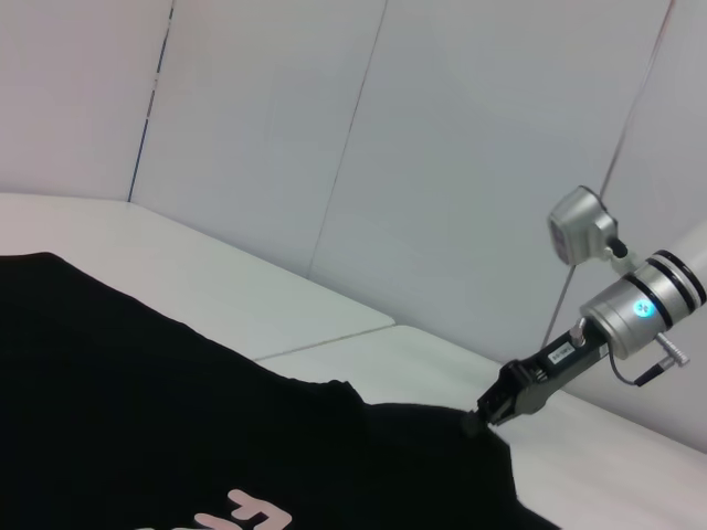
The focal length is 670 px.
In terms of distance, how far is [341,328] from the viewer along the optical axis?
0.846 meters

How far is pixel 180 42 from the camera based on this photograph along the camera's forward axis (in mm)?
1086

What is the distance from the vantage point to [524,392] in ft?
1.909

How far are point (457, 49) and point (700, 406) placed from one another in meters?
0.542

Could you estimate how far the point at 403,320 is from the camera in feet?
3.180

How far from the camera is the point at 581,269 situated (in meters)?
0.860

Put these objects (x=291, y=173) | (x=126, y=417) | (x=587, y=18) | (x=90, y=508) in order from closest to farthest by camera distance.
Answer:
(x=90, y=508) → (x=126, y=417) → (x=587, y=18) → (x=291, y=173)

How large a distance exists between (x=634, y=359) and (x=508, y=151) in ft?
1.004

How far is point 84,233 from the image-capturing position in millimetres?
903

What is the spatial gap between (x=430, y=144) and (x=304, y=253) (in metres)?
0.256

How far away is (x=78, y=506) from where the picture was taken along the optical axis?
0.382m

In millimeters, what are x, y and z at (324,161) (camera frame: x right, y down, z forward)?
(-32, -160, 1005)

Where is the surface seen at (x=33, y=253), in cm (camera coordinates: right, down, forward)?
(-35.2, -1.7, 76.7)

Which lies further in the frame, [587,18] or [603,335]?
[587,18]

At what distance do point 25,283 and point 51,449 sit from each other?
0.967 feet

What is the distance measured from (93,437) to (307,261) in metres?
0.605

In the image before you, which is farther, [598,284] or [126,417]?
[598,284]

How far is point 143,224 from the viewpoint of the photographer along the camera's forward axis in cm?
104.4

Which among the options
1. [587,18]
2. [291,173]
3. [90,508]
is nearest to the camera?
[90,508]

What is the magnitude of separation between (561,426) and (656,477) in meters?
0.103

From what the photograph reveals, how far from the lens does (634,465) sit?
690mm

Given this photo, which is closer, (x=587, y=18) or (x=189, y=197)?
(x=587, y=18)

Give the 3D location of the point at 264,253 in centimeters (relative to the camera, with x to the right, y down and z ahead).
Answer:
(-12.9, -2.5, 106.5)
